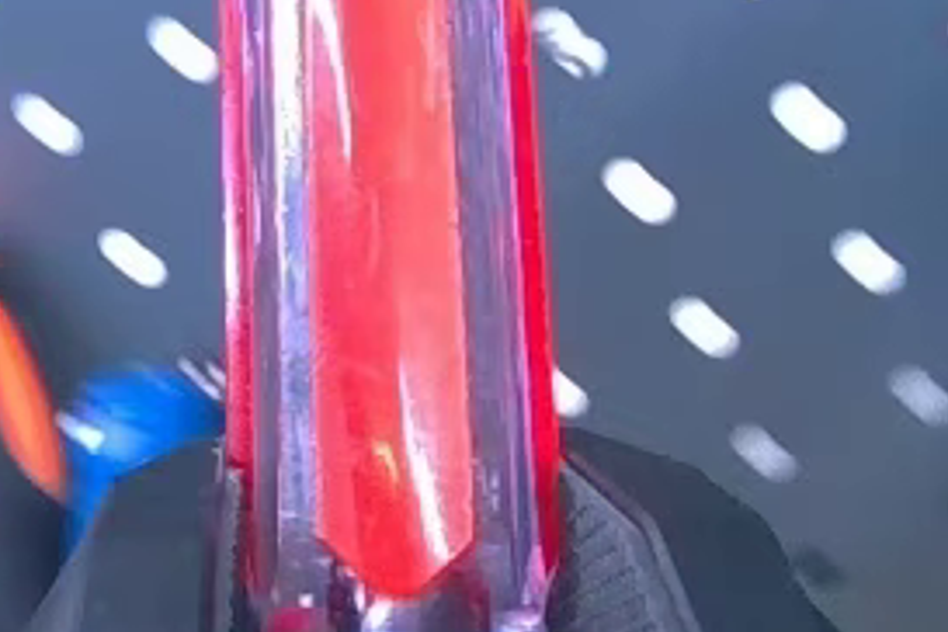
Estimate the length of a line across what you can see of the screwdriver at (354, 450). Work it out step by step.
Physical size ≈ 2.2 cm
Edges: (227, 457), (556, 440)
Size in pixels = √((556 − 227)² + (457 − 440)²) = 329 px
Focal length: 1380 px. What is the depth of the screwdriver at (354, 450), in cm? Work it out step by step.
Depth = focal length × physical size ÷ size in pixels = 1380 × 2.2 ÷ 329 = 9.2 cm
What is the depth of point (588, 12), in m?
0.17
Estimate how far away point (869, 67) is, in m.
0.17
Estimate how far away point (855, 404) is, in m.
0.19
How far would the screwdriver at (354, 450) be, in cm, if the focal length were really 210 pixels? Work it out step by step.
Depth = focal length × physical size ÷ size in pixels = 210 × 2.2 ÷ 329 = 1.4 cm
